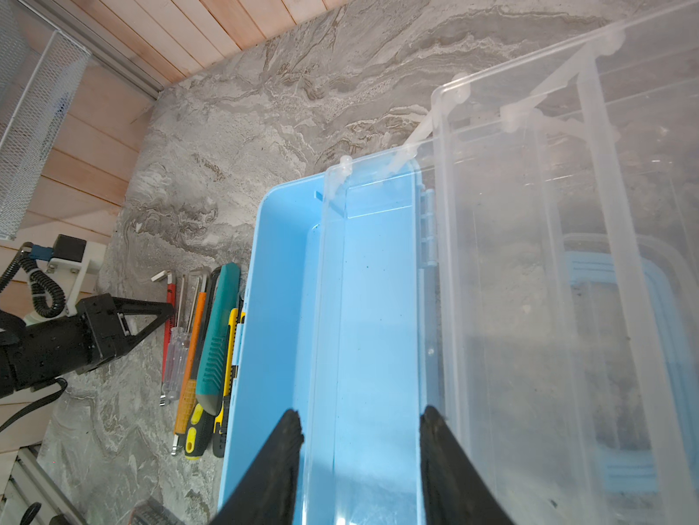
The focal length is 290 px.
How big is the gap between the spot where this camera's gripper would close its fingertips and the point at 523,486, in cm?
16.9

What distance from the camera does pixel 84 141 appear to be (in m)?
0.611

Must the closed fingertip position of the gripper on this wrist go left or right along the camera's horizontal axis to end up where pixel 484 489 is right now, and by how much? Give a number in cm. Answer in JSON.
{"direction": "right", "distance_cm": 2.8}

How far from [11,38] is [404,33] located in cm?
63.0

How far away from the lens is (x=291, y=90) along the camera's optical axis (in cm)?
41.9

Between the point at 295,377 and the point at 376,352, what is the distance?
0.087 meters

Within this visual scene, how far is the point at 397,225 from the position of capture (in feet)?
0.911

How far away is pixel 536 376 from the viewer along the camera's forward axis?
0.199 meters

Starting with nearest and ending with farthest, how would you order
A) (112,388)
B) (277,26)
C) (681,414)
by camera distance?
(681,414) → (112,388) → (277,26)

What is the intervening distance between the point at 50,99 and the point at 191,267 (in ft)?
1.238

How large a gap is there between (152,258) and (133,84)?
435mm

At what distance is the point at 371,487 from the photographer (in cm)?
23.4

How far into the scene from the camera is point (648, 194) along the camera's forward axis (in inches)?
7.57

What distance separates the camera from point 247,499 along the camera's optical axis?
0.061m

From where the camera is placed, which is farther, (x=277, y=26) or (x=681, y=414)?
(x=277, y=26)

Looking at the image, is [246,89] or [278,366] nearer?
[278,366]

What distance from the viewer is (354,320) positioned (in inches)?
10.85

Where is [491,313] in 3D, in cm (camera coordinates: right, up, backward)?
(10.9, -3.6, -22.2)

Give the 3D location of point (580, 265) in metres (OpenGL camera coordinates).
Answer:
(0.162, -0.002, -0.201)

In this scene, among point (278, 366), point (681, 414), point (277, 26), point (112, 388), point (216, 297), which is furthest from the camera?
point (277, 26)

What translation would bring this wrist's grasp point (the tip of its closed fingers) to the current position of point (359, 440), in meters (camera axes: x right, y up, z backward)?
(0.008, -0.090, -0.151)

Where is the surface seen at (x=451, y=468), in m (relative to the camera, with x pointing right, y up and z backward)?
(0.024, -0.045, -0.068)

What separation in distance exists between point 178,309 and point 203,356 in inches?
5.12

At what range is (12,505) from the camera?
517mm

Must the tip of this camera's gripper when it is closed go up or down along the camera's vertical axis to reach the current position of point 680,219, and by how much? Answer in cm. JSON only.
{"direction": "up", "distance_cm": 7.5}

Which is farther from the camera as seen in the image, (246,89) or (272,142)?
(246,89)

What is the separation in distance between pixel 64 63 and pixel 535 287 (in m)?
0.758
